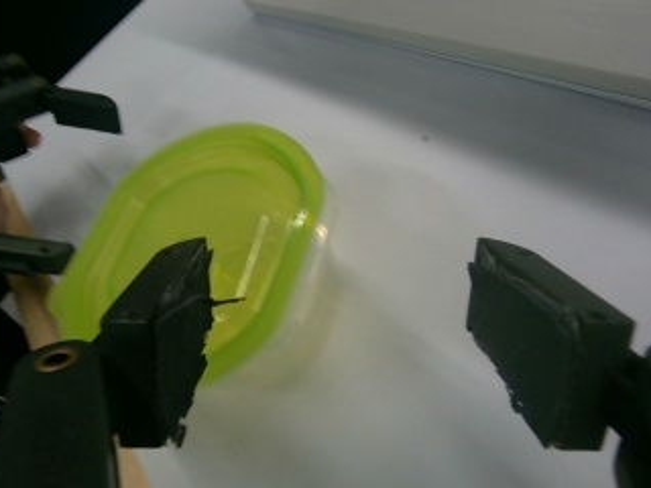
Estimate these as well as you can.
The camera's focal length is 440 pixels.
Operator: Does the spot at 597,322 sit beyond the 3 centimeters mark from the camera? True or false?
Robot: True.
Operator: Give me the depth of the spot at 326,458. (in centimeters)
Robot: The depth is 16.1 centimeters.
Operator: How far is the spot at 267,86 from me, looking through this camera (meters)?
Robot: About 0.282 meters.
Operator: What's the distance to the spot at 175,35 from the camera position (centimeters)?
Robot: I'd say 37.3 centimeters.
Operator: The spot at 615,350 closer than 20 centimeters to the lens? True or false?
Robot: True.
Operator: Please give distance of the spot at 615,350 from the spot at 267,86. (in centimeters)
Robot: Roughly 25.7 centimeters in a straight line.
